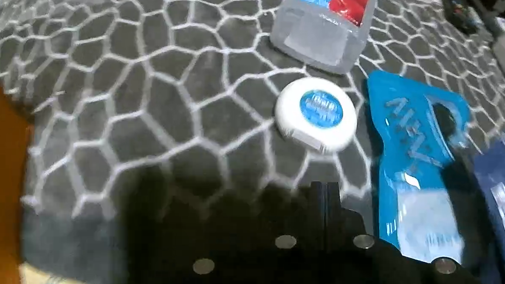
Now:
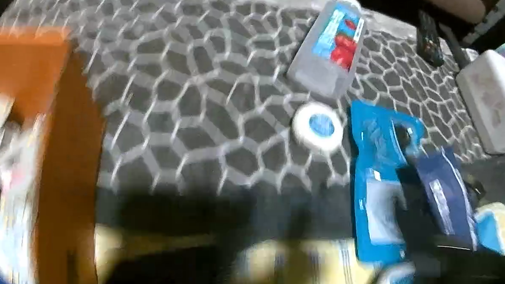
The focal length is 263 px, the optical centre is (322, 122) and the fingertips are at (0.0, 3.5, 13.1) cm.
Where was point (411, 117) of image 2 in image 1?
[451, 94]
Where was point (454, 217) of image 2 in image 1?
out of view
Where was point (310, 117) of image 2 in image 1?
[303, 96]
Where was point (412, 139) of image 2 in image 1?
[457, 125]
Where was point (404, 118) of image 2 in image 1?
[442, 96]
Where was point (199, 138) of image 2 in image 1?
[136, 139]
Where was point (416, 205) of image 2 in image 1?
[468, 223]
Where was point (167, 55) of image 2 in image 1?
[113, 34]
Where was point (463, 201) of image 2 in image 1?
out of view
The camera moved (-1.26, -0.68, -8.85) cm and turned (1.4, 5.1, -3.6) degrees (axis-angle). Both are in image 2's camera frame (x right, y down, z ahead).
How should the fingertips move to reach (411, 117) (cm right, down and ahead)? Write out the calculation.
Same point in image 1: (451, 94)
Lens distortion: too large to triangulate
Depth by eye ≈ 31.7 cm
Right of the camera ≈ 11.1 cm
Down from the camera ≈ -0.7 cm
From the fingertips = (right, down, depth) - fingertips = (11.1, -0.7, 31.7) - (0.0, 3.5, 13.1) = (11.1, -4.2, 18.6) cm
Is that point where the fingertips would close? no
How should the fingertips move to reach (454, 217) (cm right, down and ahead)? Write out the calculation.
Same point in image 1: out of view, so can't triangulate
Depth by eye ≈ 22.7 cm
Right of the camera ≈ 13.2 cm
Down from the camera ≈ 9.4 cm
From the fingertips = (right, down, depth) - fingertips = (13.2, 9.4, 22.7) - (0.0, 3.5, 13.1) = (13.2, 5.9, 9.6) cm
Is that point where the fingertips would close? no
